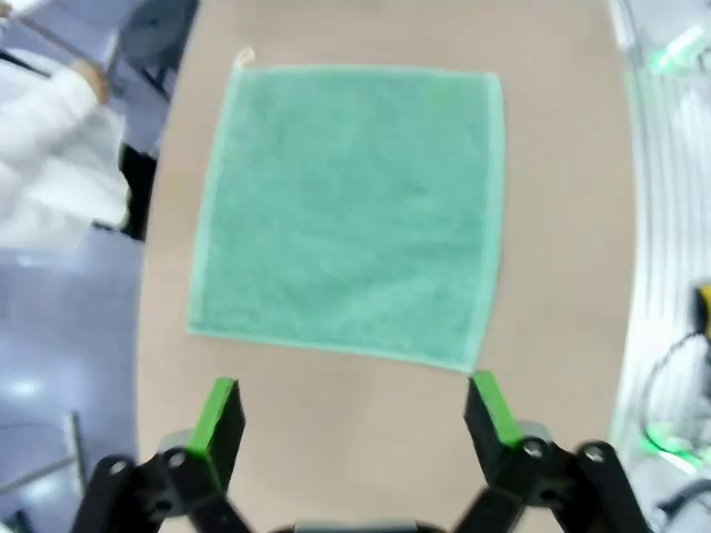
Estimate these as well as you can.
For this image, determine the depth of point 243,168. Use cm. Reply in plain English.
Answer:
Point 243,168 is at a depth of 46.2 centimetres.
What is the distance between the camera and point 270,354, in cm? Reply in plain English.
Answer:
Along the camera's viewing axis, point 270,354 is 44.9 centimetres out.
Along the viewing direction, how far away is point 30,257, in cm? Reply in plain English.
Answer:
The z-distance from the camera to point 30,257 is 163.5 centimetres.
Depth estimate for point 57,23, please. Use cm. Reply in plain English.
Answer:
The distance between the lens and point 57,23 is 171.2 centimetres.
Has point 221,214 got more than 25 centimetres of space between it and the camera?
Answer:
Yes
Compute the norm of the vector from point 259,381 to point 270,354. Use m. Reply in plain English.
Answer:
The real-world distance between point 259,381 and point 270,354 is approximately 0.036 metres.
